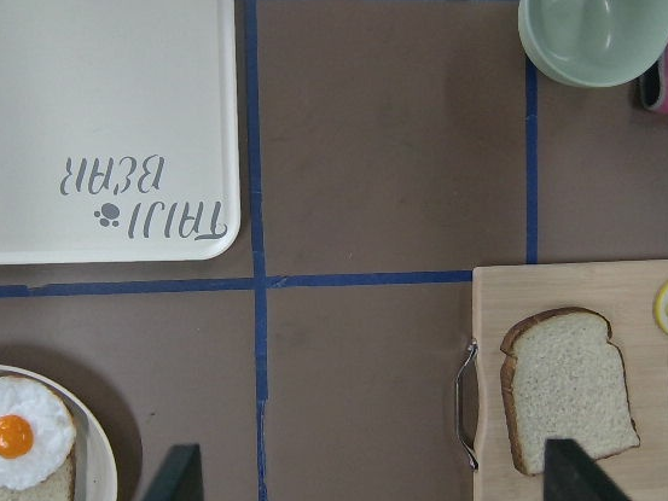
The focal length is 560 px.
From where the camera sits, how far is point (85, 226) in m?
0.456

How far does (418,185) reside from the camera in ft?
1.574

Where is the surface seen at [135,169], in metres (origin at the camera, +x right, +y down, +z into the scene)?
(-0.162, -0.066, 0.457)

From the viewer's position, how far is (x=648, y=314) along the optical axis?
19.35 inches

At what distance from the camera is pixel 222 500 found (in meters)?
0.486

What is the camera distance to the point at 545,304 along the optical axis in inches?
19.06

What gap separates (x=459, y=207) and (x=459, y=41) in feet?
0.455

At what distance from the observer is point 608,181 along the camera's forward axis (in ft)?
1.619

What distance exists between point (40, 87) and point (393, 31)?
28.9 cm

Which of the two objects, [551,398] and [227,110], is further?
[551,398]

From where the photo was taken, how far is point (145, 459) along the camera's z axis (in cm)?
47.9

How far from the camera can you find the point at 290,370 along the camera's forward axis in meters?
0.483

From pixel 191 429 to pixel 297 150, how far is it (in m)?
0.254

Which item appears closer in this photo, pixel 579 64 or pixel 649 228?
pixel 579 64

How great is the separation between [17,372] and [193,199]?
200mm

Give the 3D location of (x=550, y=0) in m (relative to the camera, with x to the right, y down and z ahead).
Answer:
(0.179, -0.207, 0.467)

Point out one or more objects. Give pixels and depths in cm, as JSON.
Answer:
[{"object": "bread", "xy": [569, 391], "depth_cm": 49.0}, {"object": "cutting board", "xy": [651, 475], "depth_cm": 50.3}]
